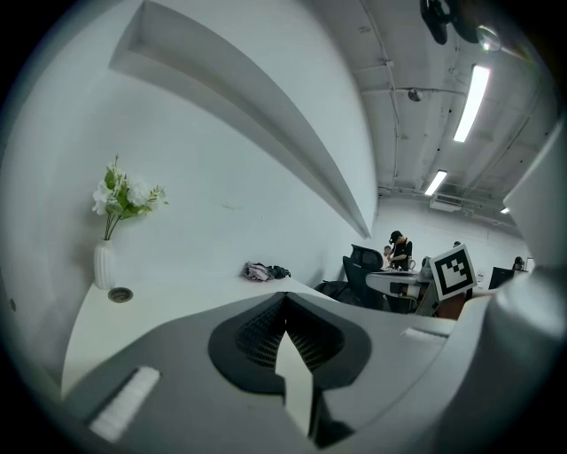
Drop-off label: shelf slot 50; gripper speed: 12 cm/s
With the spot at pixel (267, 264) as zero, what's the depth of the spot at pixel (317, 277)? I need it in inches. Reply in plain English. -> Approximately 21.9 inches.
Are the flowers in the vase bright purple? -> No, the flowers in the vase are white with green leaves.
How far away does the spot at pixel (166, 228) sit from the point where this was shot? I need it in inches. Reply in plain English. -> It's roughly 12.9 inches from the lens.
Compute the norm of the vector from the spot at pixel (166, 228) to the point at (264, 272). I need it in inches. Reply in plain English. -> roughly 16.1 inches
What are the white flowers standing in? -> A white ribbed vase.
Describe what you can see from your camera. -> A fisheye view shows a gripper in front of a white surface with a vase of flowers and a crumpled bundle of cloth, with a person in dark clothes, office chairs and a black-and-white square marker in the background.
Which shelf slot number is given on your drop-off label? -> The drop-off label gives shelf slot 50.
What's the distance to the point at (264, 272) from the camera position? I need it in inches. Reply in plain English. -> 22.3 inches.
